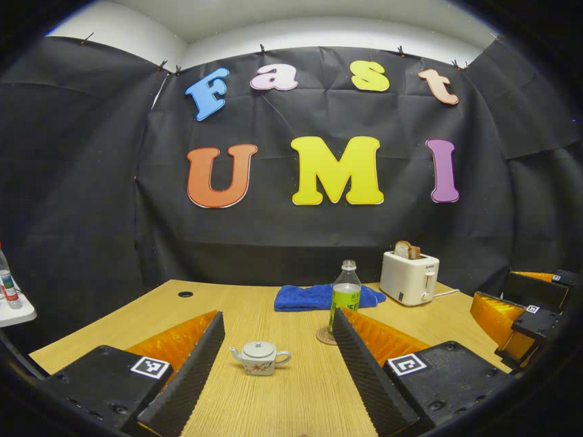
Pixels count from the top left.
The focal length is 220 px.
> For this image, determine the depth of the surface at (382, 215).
Approximately 72.3 centimetres
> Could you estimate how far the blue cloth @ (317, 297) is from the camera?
Approximately 58.5 centimetres
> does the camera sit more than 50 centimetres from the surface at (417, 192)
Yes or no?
Yes
